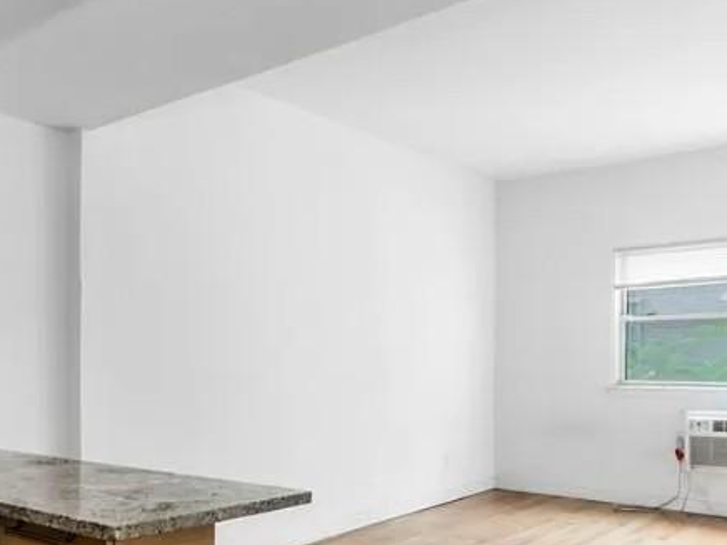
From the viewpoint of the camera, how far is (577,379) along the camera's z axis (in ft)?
23.1

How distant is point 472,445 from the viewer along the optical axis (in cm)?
704

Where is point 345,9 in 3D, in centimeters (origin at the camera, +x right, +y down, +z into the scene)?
(-7, -83, 270)

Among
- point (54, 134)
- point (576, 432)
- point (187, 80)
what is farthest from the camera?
point (576, 432)

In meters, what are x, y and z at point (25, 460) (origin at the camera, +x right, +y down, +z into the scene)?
(-1.12, 0.63, 2.52)

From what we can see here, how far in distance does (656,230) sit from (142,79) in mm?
4823

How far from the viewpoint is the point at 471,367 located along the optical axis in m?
7.09

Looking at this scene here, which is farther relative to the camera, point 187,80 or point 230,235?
point 230,235

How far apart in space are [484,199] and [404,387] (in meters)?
2.11

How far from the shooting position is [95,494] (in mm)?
1856

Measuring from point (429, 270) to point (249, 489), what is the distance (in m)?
4.72

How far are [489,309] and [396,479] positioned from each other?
2.08m

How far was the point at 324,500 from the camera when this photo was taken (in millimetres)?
5204

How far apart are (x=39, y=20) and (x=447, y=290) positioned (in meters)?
4.60

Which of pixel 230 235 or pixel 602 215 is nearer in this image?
pixel 230 235

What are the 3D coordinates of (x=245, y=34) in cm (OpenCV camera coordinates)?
(-42, -82, 285)

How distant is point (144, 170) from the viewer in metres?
4.18

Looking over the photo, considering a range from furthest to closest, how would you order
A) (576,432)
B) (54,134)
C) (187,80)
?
1. (576,432)
2. (54,134)
3. (187,80)

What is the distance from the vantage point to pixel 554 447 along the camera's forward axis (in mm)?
7076

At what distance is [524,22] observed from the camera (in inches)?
160

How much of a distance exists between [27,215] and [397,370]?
3199 mm

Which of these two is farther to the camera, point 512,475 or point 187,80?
point 512,475

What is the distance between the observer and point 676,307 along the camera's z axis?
22.2 ft
